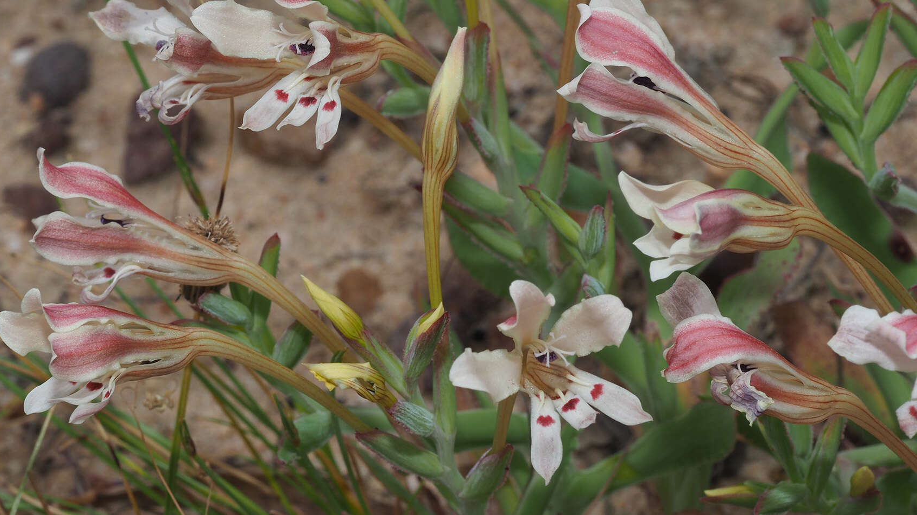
[INFO] the pink striped petal seen at (x=96, y=189) depth estimate: 8.1 inches
[INFO] point-to-point distance the drooping flower seen at (x=147, y=245)–the curved flower tube seen at (x=123, y=354): 0.8 inches
[INFO] the pink striped petal seen at (x=96, y=189) → the pink and white flower seen at (x=242, y=49) length: 1.2 inches
[INFO] the pink and white flower seen at (x=242, y=49) distance from viewpoint: 8.1 inches
[INFO] the drooping flower seen at (x=147, y=245) distance from viewpoint: 8.2 inches
[INFO] the point at (x=209, y=81) ↔ the point at (x=647, y=455) distance: 4.1 inches
[INFO] the point at (x=209, y=81) camera range: 8.4 inches
[INFO] the curved flower tube seen at (x=123, y=354) distance to camera: 7.8 inches
